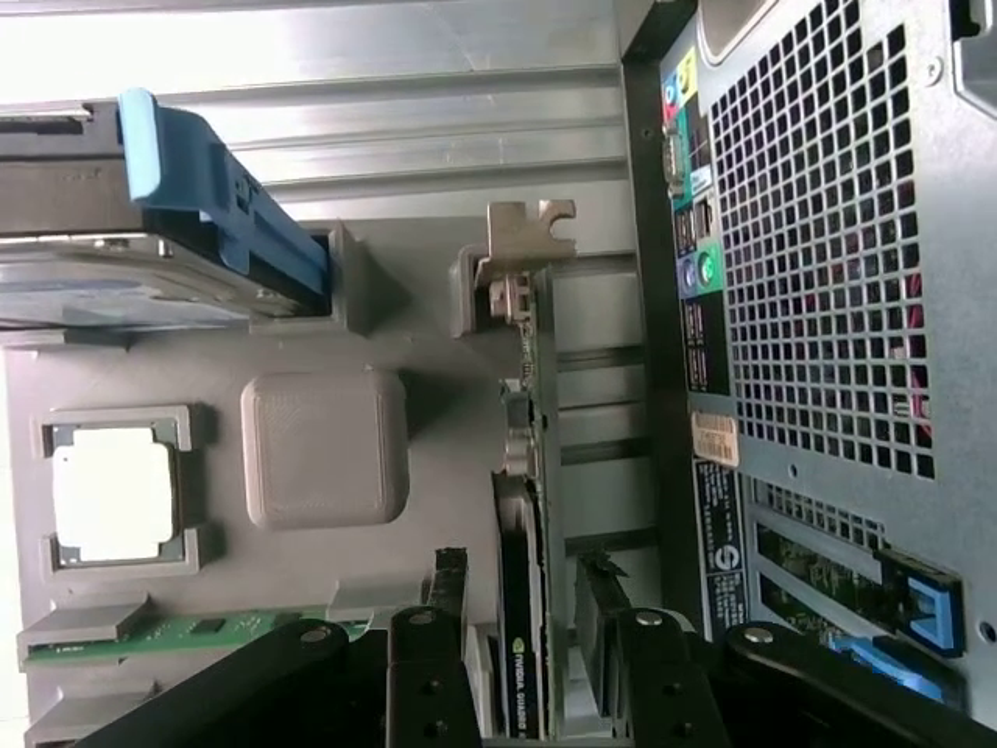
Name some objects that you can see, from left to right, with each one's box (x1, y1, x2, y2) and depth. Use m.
1. hard drive: [0, 90, 332, 330], 0.098 m
2. green RAM module: [25, 608, 368, 665], 0.227 m

